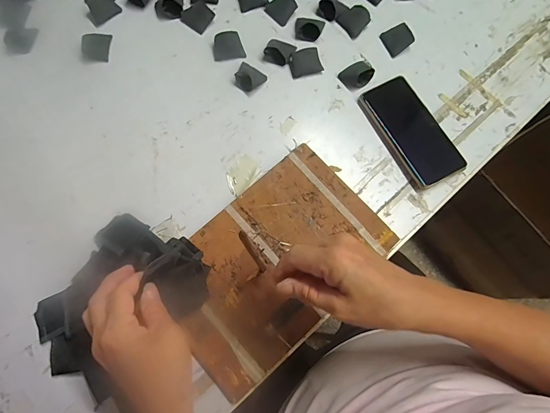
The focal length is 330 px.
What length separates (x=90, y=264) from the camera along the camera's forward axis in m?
0.406

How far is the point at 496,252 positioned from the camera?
2.938 ft

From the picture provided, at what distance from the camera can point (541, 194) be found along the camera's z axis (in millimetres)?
1059

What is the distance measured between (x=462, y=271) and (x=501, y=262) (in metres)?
0.173

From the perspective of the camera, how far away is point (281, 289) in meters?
0.274

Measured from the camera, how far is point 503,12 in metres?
0.530

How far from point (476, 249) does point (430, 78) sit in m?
0.650

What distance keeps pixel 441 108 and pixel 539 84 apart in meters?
0.157

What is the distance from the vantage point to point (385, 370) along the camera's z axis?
0.339m

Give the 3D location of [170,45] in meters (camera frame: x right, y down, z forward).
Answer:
(-0.157, -0.241, 0.498)

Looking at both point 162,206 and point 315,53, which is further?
point 315,53

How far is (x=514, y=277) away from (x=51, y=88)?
3.644ft

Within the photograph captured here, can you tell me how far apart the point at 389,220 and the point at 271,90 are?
0.814 ft

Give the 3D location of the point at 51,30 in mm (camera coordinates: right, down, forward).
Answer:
(-332, -262, 494)

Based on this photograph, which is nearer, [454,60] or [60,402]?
[60,402]

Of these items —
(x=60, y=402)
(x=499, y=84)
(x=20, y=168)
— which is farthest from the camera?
(x=499, y=84)

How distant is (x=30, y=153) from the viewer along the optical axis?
0.448 metres

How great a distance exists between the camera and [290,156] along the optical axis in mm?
442

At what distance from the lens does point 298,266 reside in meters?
0.261

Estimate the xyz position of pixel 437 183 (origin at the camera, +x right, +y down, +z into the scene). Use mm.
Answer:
(222, -31, 452)

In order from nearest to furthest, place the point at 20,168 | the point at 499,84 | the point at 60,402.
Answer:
1. the point at 60,402
2. the point at 20,168
3. the point at 499,84

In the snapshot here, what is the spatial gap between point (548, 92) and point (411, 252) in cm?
76.0

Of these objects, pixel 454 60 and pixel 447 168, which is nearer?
pixel 447 168
